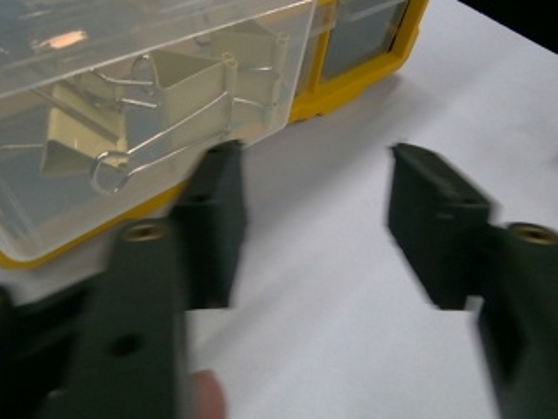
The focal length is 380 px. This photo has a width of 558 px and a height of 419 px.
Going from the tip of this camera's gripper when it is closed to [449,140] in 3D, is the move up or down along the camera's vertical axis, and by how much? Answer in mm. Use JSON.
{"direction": "up", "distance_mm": 62}

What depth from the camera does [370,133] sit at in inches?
13.77

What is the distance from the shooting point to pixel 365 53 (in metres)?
0.36

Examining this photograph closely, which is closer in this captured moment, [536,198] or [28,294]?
[28,294]

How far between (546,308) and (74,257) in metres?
0.26

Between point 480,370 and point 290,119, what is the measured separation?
233mm

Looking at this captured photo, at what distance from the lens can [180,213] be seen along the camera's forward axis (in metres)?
0.09

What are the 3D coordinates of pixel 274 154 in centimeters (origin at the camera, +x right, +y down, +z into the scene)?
(-0.3, -4.6, 32.0)

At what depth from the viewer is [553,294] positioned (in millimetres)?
61

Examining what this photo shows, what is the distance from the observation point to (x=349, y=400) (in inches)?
8.47

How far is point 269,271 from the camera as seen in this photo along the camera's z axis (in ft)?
0.84

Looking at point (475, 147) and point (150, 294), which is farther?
point (475, 147)

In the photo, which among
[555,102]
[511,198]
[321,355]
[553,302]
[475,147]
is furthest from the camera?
[555,102]

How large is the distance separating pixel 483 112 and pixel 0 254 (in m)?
0.43

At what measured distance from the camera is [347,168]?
1.050ft

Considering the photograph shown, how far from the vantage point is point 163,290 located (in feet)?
0.22

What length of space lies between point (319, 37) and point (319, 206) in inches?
5.10

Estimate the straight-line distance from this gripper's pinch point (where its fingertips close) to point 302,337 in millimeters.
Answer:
152

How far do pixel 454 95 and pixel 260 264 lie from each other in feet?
0.97

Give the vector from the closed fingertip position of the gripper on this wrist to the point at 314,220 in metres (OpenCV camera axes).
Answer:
(0.019, 0.013, 0.178)

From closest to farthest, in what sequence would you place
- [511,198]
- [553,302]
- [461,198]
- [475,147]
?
[553,302] < [461,198] < [511,198] < [475,147]

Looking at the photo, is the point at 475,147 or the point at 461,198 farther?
the point at 475,147

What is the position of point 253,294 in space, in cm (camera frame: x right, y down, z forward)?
(-1.6, 5.5, 24.7)

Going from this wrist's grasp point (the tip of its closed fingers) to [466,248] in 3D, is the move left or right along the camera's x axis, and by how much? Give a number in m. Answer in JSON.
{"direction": "right", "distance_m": 0.036}

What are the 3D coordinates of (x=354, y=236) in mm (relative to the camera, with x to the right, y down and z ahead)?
(57, 20, 281)

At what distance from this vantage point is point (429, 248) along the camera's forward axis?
93mm

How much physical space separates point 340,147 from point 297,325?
166 millimetres
